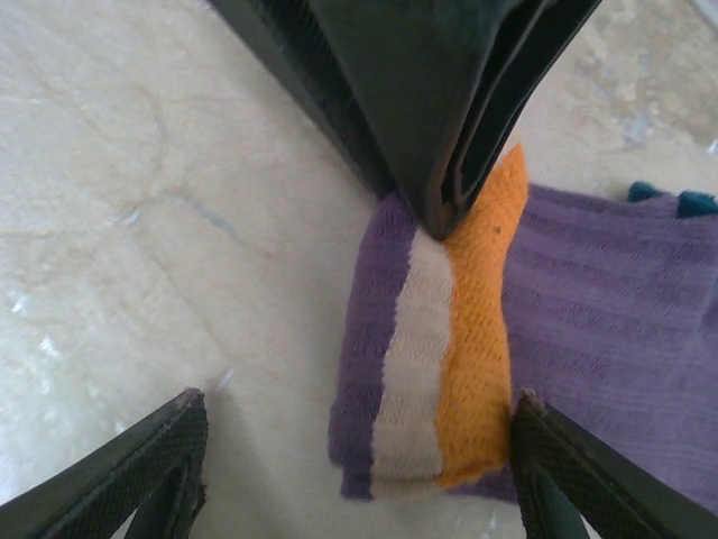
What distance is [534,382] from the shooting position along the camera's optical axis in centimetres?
11.7

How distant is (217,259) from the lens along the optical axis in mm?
111

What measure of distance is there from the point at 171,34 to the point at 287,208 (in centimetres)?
6.2

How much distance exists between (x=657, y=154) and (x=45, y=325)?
0.214 metres

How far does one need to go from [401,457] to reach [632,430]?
0.243 feet

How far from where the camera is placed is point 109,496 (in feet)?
0.208

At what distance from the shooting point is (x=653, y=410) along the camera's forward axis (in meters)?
0.123

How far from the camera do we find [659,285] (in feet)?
0.419

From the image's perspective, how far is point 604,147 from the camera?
16.8 cm

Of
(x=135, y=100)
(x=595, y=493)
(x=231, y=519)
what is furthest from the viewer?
(x=135, y=100)

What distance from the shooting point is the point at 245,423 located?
10.2 centimetres

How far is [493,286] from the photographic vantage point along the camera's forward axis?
0.105m

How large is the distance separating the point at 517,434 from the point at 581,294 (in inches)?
2.12

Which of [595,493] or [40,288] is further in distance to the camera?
[40,288]

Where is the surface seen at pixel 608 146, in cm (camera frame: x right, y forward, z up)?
(9.7, 16.9, 4.6)

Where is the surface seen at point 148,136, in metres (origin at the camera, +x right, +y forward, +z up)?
(-0.055, 0.115, 0.034)

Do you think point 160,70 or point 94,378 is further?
point 160,70
